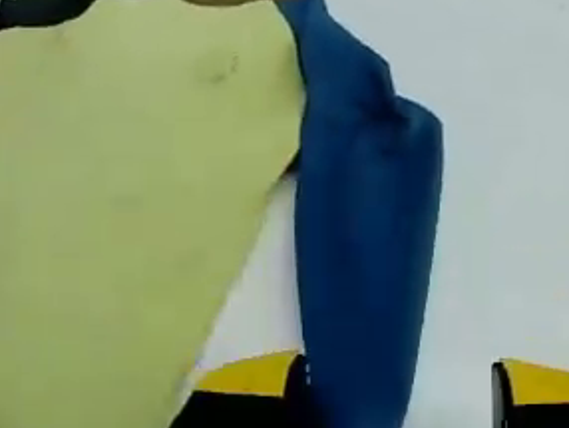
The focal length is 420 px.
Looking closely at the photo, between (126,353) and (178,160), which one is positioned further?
(178,160)

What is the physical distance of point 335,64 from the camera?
0.780 feet

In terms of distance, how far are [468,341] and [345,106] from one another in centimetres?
13.4

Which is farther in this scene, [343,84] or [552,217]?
[343,84]

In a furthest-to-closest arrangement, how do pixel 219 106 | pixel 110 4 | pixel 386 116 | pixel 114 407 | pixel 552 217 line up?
pixel 110 4 > pixel 219 106 > pixel 386 116 > pixel 552 217 > pixel 114 407

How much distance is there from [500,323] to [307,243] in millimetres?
86

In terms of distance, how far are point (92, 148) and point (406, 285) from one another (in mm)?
189

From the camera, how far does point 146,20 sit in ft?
1.047

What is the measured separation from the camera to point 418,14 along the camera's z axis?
1.008 feet

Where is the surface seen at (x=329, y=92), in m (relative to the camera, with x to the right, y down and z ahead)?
(0.024, -0.067, 0.224)

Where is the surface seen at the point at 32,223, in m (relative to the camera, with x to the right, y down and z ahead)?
(-0.139, 0.009, 0.199)

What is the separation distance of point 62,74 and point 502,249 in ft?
1.049

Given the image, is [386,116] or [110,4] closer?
[386,116]

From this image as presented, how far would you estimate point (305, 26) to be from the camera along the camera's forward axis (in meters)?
0.281

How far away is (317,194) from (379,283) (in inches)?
1.98

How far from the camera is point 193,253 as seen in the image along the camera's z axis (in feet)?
0.601

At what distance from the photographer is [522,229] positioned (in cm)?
17.5

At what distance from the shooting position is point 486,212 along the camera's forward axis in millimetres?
184

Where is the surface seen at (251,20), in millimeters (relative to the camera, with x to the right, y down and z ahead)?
(-31, -146, 301)

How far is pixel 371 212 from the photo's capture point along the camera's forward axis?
176 mm

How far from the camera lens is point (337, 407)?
0.131 meters

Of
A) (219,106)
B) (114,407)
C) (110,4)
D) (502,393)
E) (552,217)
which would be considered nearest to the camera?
(502,393)

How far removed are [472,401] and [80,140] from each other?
0.804 ft
